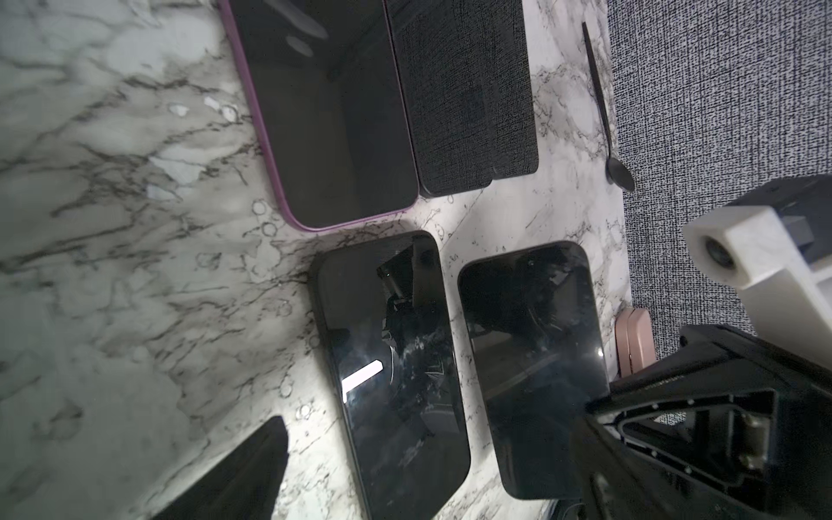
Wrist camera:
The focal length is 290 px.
Would `dist(the black spoon seen at column 619, row 174) > dist(the dark phone seen at column 527, row 297)` evaluate to true, with dist measured from the camera?
=> yes
As the wrist camera sees it, which direction, left or right, takes the gripper away from contact with the dark phone seen at column 527, row 297?
=> left
Which way should the wrist camera pan, right or left, to bring the black spoon seen at column 619, row 174 to the middle of the image?
=> right
With only the camera's flash as light, would the dark phone seen at column 527, row 297 receive less flash light than the black spoon seen at column 619, row 174?
=> no
Measuring the gap starting at the gripper and ending at the dark phone seen at column 527, row 297, which direction would the ruler point, from the camera's view, left or right?
=> right
